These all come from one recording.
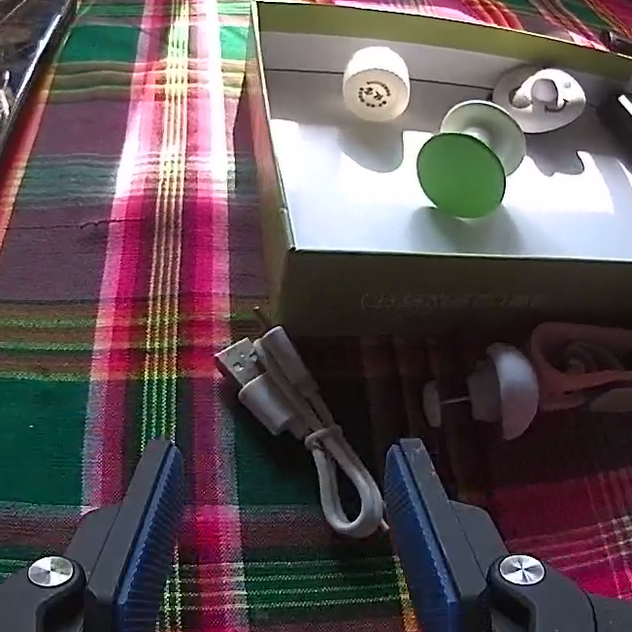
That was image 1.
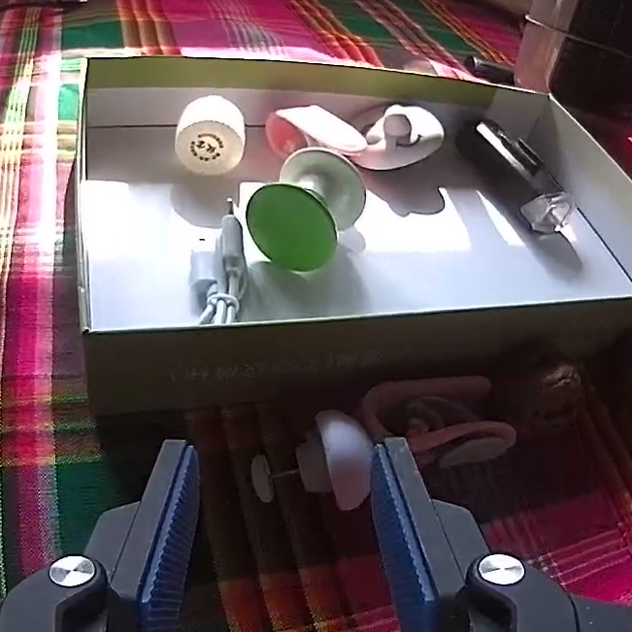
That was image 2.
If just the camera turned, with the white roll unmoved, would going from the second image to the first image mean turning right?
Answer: No.
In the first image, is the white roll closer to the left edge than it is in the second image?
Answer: No.
